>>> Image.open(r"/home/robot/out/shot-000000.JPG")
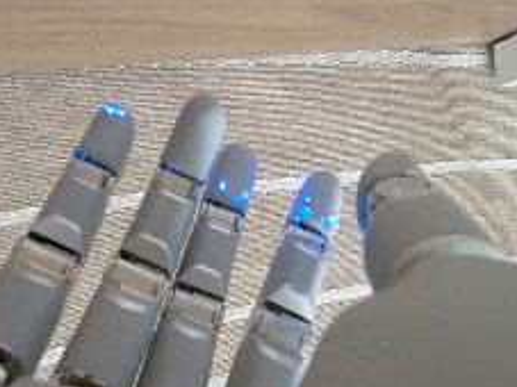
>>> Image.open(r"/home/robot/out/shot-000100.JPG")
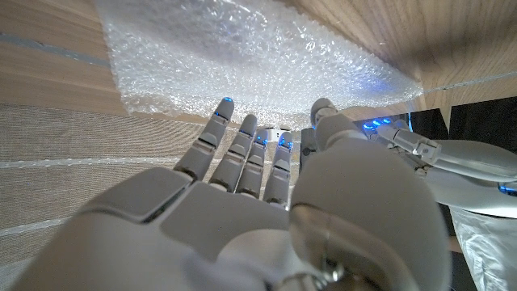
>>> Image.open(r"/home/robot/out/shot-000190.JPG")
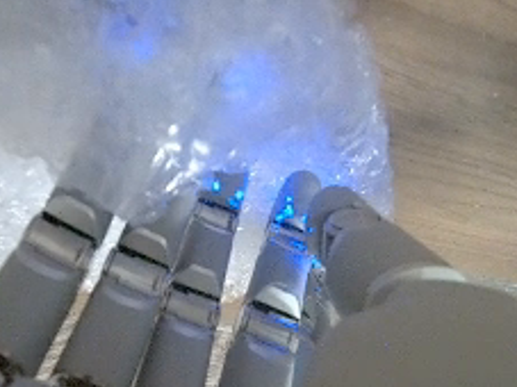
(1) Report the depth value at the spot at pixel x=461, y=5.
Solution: The depth is 140 mm.
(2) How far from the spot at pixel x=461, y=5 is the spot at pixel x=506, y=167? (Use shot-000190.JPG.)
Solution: Somewhere around 94 mm.
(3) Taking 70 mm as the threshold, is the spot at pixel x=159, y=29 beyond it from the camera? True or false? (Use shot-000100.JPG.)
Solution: true
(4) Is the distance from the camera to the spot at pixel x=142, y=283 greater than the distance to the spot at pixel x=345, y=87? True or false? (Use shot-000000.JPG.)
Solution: false
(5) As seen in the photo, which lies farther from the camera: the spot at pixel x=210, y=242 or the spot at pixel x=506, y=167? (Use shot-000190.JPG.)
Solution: The spot at pixel x=506, y=167 is further.
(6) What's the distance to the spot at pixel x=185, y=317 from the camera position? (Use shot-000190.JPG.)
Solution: It's 113 mm away.
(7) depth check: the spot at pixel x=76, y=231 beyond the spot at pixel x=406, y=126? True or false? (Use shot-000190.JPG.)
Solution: false
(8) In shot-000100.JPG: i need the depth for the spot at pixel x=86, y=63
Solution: It's about 197 mm away.
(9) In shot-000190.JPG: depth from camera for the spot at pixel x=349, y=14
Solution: Estimated at 134 mm.
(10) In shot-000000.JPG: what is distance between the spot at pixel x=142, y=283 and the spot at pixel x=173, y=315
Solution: 10 mm
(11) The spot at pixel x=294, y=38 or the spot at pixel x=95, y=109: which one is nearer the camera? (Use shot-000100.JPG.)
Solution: The spot at pixel x=294, y=38 is closer to the camera.
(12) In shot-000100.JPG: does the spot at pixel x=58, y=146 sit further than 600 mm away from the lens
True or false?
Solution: false
